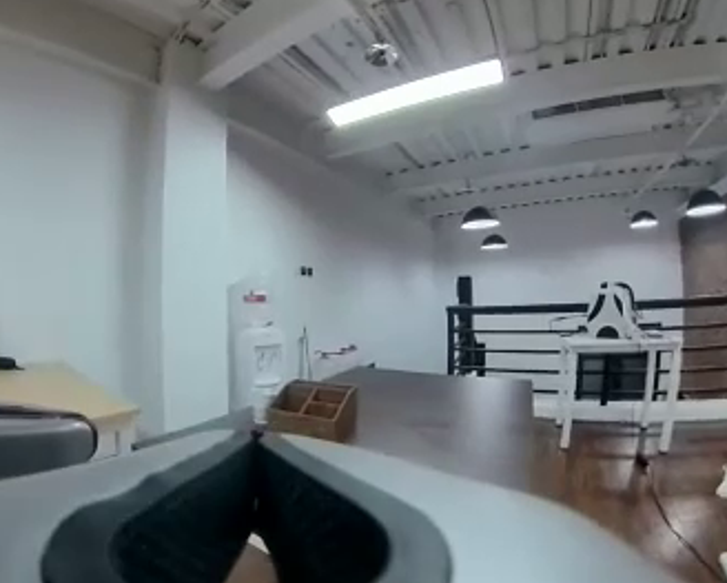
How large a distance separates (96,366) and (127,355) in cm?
20.8

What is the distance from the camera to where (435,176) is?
182.81 inches

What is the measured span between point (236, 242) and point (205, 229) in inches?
20.94

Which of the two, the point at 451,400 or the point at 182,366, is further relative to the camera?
the point at 182,366

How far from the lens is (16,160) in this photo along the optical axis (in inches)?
39.10

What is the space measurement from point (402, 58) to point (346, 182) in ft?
6.096

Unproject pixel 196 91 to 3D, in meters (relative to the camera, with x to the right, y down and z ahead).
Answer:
(-1.028, -1.340, 1.795)

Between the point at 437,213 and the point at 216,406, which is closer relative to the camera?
the point at 216,406

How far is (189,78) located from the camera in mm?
1736

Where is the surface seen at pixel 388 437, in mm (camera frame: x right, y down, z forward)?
(78, 374, 861)

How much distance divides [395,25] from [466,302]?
9.607 feet

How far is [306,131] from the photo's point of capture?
3186 millimetres

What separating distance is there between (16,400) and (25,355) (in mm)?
700

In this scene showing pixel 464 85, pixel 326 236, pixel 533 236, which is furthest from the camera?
pixel 533 236

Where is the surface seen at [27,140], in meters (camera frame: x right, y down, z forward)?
(-1.645, -0.786, 1.031)

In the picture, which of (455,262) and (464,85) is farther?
(455,262)

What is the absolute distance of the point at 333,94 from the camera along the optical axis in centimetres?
268.2

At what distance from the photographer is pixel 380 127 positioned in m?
3.173

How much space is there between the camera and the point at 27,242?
1096 mm

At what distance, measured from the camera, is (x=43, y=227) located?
1163 millimetres

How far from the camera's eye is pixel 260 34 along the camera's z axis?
5.027 feet

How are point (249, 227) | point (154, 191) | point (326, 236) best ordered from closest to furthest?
point (154, 191) → point (249, 227) → point (326, 236)

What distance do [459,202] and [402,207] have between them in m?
1.032
